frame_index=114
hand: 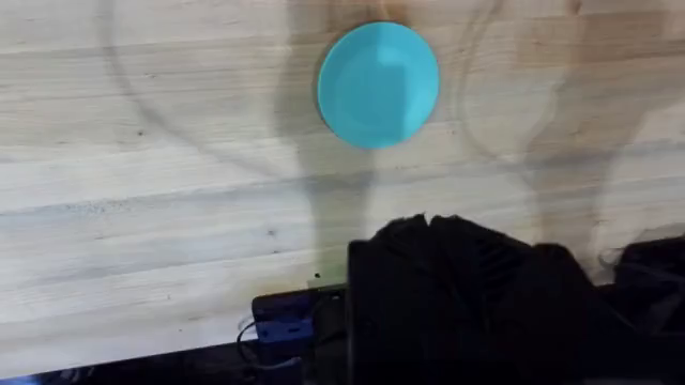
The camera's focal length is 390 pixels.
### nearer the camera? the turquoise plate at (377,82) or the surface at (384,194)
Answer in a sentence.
The turquoise plate at (377,82) is closer to the camera.

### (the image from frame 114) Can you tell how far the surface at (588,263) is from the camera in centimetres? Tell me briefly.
About 52.8 cm from the camera.

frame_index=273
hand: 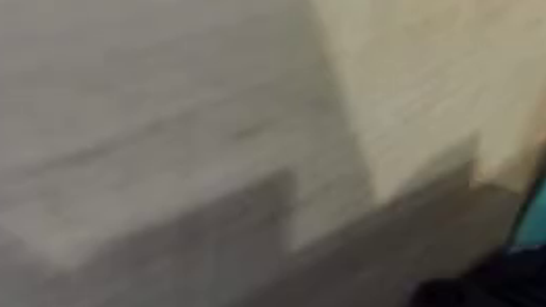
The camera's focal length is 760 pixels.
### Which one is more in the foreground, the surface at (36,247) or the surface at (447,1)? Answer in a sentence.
It looks like the surface at (36,247) is nearer.

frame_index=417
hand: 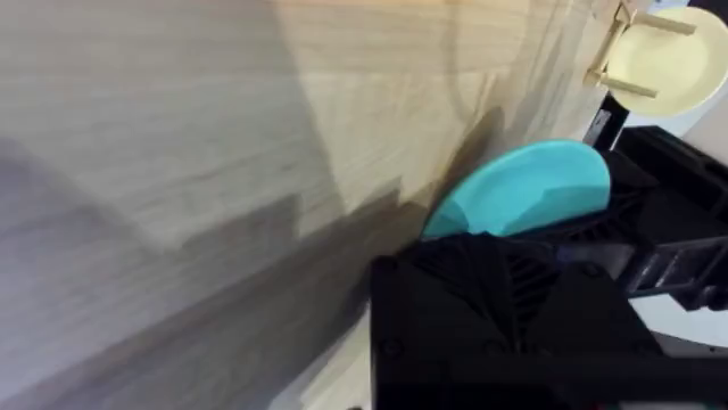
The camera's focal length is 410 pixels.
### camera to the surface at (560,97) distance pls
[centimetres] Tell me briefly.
Roughly 36.9 cm.

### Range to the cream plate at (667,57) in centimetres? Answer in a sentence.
That's 45.4 cm.

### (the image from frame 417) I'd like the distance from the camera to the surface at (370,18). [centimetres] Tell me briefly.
8.9 cm.

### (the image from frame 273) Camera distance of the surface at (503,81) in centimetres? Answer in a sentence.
The depth is 13.7 cm.

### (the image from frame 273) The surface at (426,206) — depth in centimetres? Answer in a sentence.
The surface at (426,206) sits about 13.5 cm away.

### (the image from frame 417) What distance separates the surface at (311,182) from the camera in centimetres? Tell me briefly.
9.8 cm or so.

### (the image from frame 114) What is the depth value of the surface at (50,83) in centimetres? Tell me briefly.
32.6 cm, roughly.

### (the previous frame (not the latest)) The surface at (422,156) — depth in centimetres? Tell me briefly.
Around 12.5 cm.

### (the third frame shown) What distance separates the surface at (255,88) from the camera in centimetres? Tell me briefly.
Looks like 7.1 cm.

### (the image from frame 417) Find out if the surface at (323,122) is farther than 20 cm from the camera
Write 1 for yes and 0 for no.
0

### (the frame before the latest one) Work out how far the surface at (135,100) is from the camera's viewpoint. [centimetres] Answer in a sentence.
It's about 7.3 cm away.

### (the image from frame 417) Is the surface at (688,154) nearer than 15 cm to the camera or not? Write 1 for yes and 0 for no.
0

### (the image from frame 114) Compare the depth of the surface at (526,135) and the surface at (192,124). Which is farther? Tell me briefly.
Farther: the surface at (526,135)

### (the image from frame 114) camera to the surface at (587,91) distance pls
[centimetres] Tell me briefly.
Roughly 40.4 cm.

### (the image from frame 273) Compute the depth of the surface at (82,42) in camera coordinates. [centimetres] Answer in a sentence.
That's 6.7 cm.

